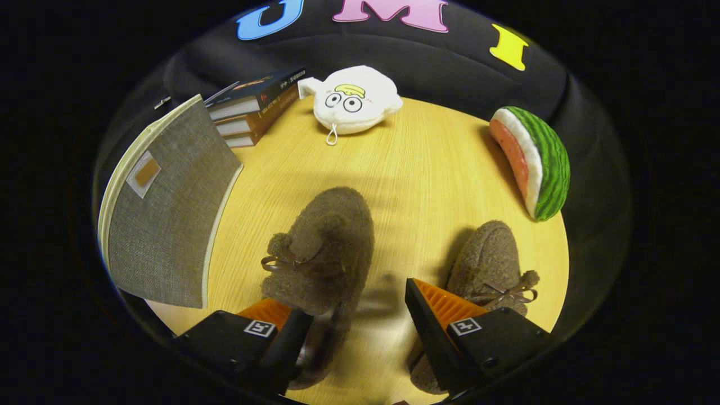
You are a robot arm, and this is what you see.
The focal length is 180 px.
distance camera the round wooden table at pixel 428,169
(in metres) around 0.276 metres
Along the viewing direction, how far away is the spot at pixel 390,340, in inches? around 5.6 inches
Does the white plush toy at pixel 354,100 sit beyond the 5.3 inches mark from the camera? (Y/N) Y
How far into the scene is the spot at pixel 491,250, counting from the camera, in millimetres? around 148 millimetres
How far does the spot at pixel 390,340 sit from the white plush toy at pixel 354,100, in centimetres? around 37.5 centimetres
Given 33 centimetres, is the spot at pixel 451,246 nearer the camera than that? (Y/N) Y
